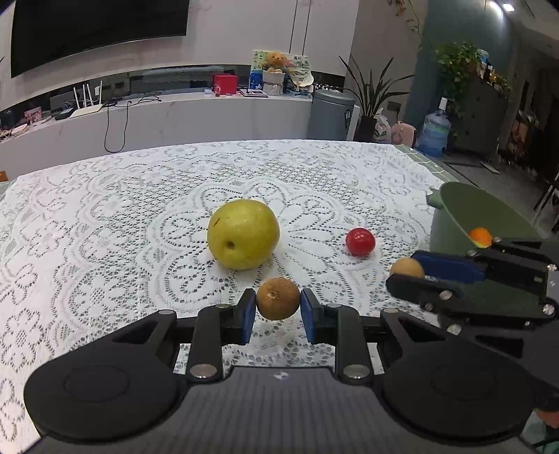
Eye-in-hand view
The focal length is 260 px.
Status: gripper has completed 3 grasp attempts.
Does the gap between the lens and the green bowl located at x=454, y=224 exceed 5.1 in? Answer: yes
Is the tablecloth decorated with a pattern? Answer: Yes, it is patterned.
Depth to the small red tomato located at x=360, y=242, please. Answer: ~10.0 in
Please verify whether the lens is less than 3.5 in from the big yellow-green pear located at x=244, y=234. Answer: no
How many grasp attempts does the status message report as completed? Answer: 3 grasp attempts.
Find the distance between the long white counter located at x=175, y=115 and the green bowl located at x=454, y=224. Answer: ~56.4 in
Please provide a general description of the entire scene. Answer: A black robotic gripper reaches over a table covered with a white cloth bearing a grey scroll pattern, on which several round, fruit-like items rest. A green bowl stands at the right. Behind the table are a low white cabinet, a dark wall-mounted screen and some potted plants.
